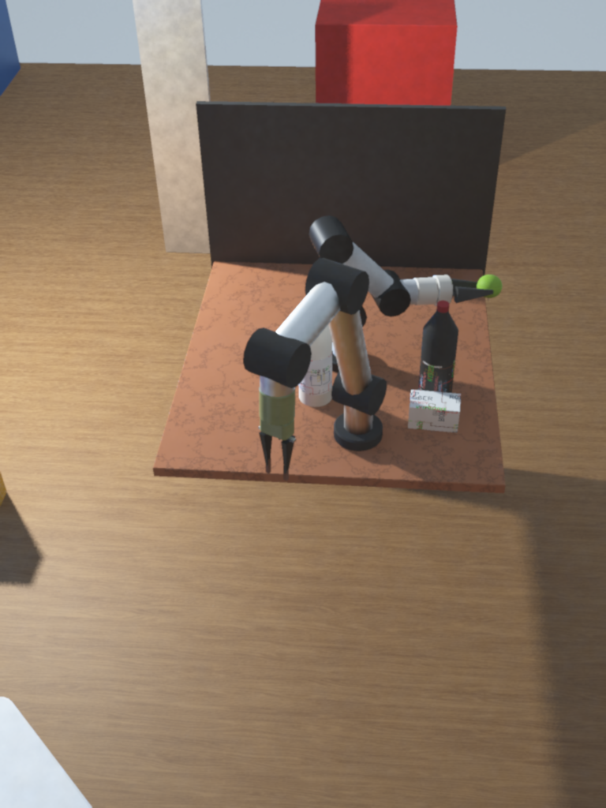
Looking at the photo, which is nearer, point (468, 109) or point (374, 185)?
point (468, 109)

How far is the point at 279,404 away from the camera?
187.7 centimetres

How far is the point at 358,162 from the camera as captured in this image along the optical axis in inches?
107.67

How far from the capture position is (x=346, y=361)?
211.5 cm

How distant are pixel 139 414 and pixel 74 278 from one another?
111.2 centimetres

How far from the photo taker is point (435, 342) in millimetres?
2279

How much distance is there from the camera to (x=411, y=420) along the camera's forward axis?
7.736 feet

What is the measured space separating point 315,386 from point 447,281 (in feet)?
1.529

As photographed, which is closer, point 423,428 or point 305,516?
point 423,428

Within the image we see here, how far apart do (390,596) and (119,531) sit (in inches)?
38.52

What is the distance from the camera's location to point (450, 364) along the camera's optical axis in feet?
7.653

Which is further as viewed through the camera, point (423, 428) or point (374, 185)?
point (374, 185)

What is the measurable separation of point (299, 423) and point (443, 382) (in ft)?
1.257

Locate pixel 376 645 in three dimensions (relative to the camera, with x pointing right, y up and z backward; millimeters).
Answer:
(230, -754, -2902)

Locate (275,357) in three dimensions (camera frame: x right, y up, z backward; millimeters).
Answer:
(-53, 90, -1808)

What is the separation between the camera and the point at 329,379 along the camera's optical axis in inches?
94.91

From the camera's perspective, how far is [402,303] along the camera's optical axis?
2.478 meters
